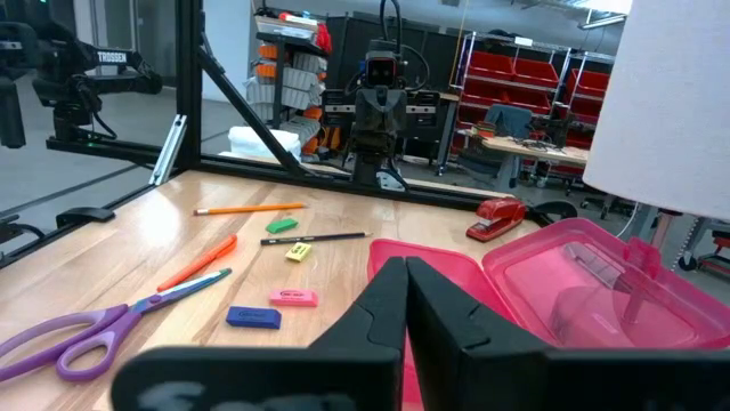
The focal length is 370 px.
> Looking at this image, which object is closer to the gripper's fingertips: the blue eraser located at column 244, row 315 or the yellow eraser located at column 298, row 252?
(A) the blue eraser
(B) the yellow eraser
(A)
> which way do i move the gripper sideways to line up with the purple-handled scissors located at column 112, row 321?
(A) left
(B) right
(A)
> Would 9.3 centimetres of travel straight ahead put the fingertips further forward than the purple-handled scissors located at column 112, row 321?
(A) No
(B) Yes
(A)
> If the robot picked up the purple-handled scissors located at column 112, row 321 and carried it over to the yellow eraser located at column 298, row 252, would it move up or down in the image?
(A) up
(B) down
(A)
